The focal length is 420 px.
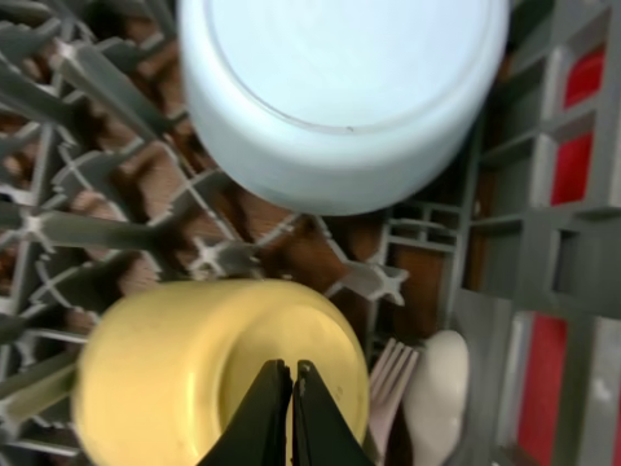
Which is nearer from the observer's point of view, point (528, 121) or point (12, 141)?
point (528, 121)

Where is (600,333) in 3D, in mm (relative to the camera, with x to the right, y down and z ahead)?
(75, 26, 111)

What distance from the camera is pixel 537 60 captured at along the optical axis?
0.526 feet

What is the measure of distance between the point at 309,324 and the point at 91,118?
17.0 cm

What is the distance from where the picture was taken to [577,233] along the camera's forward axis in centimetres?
13.0

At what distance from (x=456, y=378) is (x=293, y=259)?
0.294 ft

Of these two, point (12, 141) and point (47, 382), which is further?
point (12, 141)

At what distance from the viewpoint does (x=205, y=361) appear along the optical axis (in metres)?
0.094

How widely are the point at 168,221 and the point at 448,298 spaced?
13.7 centimetres

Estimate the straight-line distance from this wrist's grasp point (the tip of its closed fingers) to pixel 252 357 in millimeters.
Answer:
11

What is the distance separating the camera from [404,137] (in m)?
0.121

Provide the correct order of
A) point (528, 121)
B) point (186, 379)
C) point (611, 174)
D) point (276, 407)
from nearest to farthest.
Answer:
point (276, 407) < point (186, 379) < point (611, 174) < point (528, 121)

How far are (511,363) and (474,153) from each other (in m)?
0.096

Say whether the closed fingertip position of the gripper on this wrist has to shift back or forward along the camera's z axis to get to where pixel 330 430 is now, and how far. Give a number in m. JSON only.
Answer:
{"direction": "back", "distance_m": 0.032}

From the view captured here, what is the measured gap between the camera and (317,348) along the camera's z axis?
11.0 cm

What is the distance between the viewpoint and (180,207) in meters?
0.193

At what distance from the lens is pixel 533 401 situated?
206 millimetres

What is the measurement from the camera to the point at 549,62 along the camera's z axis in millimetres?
152

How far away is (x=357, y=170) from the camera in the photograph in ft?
0.406

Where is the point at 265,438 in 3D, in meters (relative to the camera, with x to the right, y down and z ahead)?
(-0.007, 0.030, 0.061)

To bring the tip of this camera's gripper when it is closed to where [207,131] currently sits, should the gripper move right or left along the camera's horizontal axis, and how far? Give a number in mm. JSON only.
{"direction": "left", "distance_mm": 29}

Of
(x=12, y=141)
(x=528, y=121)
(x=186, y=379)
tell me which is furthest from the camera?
(x=12, y=141)

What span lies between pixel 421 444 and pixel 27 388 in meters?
0.148

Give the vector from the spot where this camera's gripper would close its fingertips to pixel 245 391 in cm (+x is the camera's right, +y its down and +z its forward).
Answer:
(-1.0, 0.4, 0.4)

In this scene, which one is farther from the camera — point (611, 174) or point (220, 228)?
point (220, 228)

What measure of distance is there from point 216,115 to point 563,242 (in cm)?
11.5

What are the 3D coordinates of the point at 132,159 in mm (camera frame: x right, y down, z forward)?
(-91, -37, 210)
